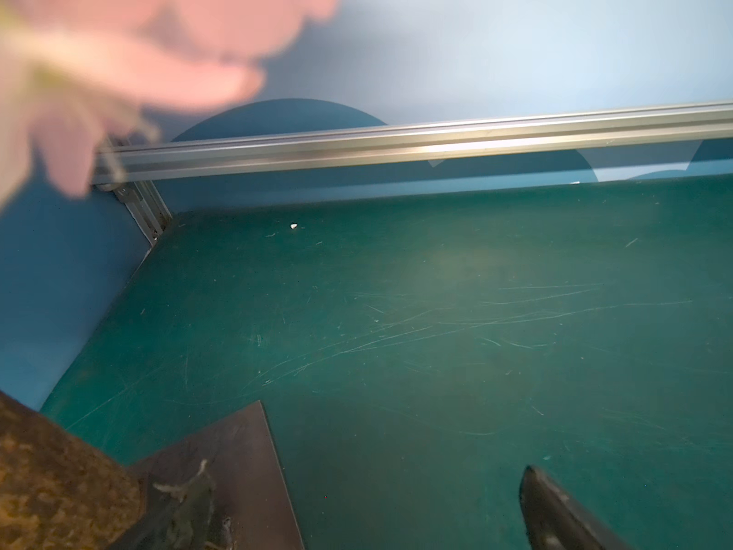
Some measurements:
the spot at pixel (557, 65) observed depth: 33.9 centimetres.
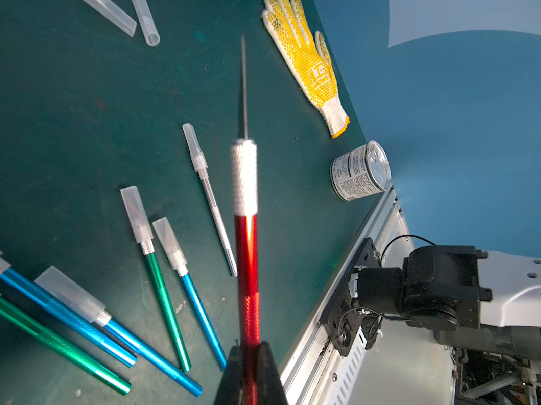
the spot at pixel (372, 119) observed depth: 50.5 centimetres.
